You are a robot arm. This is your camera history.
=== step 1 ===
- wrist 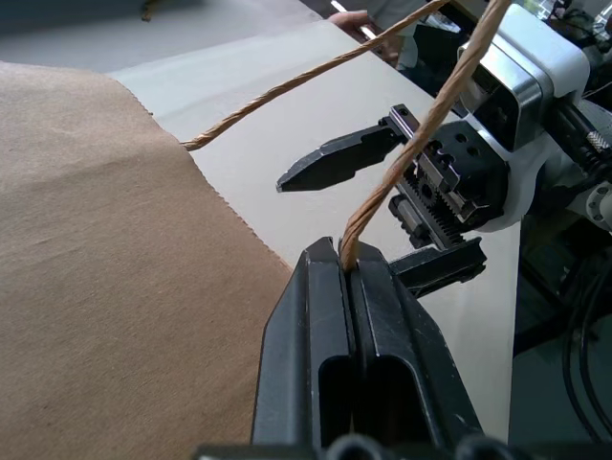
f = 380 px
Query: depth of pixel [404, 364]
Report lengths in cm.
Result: 6.0cm
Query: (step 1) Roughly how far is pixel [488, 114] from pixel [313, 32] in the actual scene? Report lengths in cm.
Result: 52.5cm
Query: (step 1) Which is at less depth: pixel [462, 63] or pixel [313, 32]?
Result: Pixel [462, 63]
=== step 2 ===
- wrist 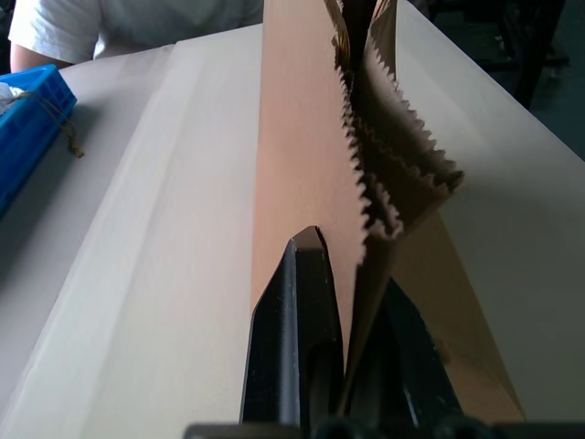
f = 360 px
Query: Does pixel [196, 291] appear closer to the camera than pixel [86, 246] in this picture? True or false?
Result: True
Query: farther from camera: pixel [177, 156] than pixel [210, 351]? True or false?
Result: True
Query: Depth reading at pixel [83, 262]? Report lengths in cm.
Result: 26.8cm
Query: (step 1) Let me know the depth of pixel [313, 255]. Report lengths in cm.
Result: 8.1cm
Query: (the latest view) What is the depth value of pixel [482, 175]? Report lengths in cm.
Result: 25.3cm
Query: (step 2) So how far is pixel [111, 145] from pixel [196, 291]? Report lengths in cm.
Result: 24.2cm
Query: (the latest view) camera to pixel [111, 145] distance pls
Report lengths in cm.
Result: 38.8cm
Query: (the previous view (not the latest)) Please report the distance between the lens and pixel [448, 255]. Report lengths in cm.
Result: 17.0cm
